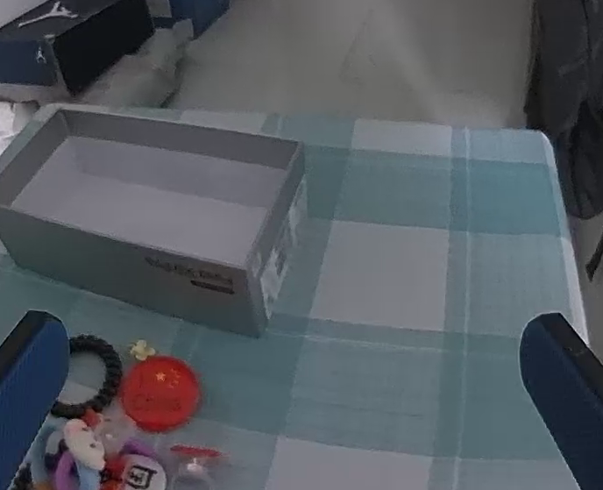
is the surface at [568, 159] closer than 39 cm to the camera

no

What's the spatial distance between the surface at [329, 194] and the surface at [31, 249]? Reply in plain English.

Straight-line distance, the surface at [329, 194] to the surface at [31, 249]: 19.6 cm.

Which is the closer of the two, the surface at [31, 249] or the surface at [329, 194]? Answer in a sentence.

When the surface at [31, 249] and the surface at [329, 194] are compared by distance to the camera, the closer is the surface at [31, 249].

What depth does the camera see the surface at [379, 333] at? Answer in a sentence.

The camera sees the surface at [379, 333] at a depth of 28.8 cm.

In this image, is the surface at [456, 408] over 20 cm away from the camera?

yes

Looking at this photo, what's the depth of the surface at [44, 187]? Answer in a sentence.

The camera sees the surface at [44, 187] at a depth of 34.1 cm.

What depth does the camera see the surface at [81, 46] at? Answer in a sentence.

The depth of the surface at [81, 46] is 98.3 cm.

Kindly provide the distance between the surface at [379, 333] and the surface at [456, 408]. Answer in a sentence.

A straight line from the surface at [379, 333] to the surface at [456, 408] would be 6.0 cm long.

